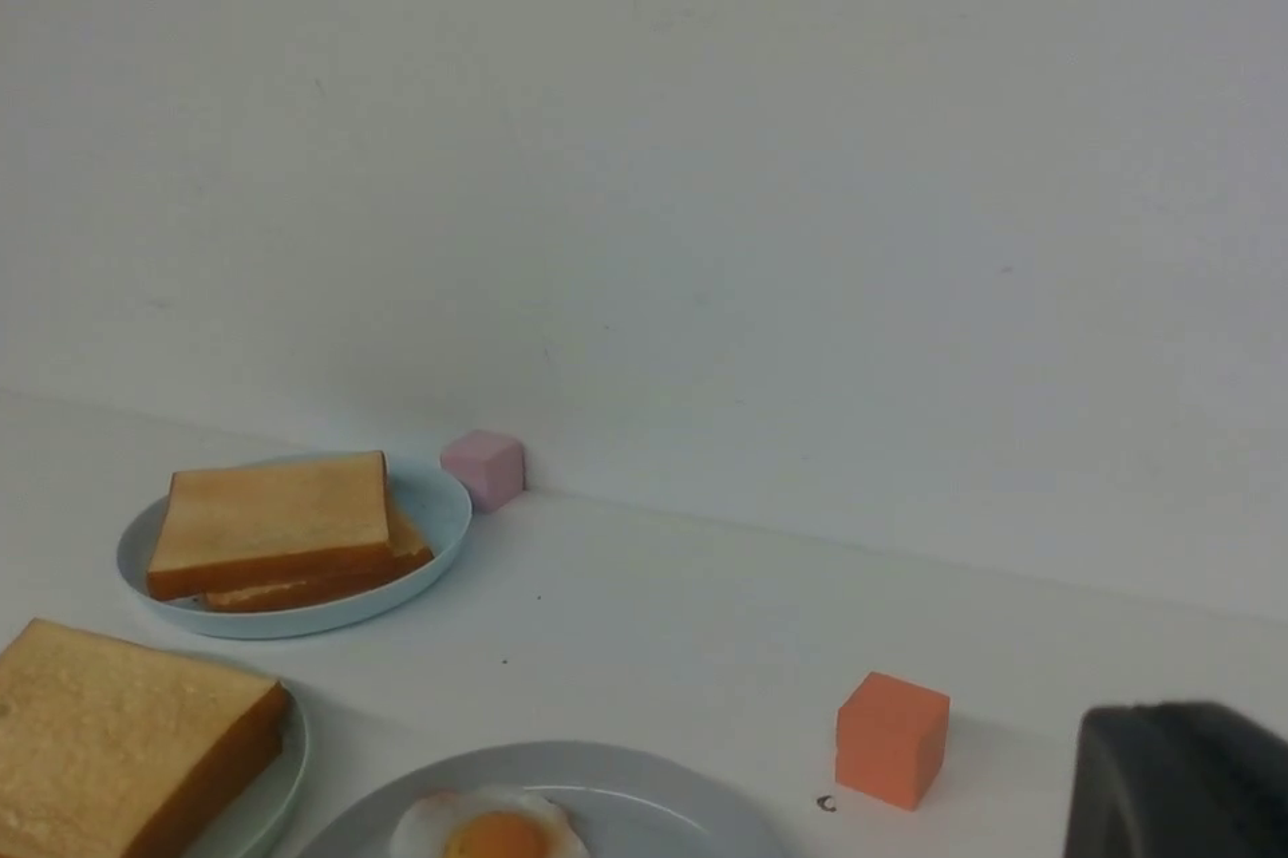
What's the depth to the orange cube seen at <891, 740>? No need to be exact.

Close to 48 cm.

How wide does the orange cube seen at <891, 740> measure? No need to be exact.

It's about 5 cm across.

